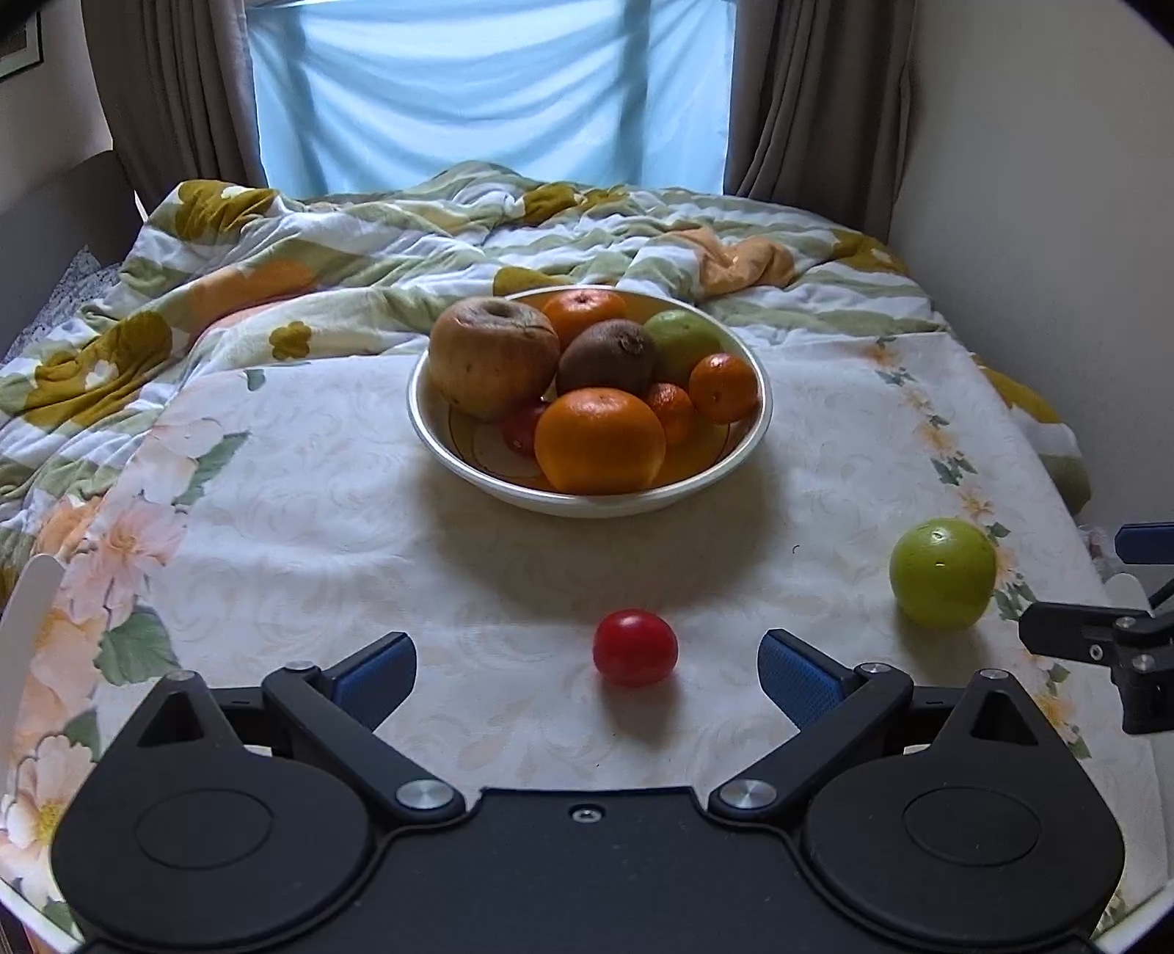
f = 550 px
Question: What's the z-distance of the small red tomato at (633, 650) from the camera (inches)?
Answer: approx. 7.7 inches

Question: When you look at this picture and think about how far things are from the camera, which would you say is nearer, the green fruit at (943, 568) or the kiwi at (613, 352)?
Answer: the green fruit

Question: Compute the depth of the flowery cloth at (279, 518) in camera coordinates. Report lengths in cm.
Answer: approx. 25.9 centimetres

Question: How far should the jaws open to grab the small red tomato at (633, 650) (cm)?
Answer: approx. 3.2 centimetres

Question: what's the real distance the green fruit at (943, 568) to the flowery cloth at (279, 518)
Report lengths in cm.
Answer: approx. 32.3 centimetres

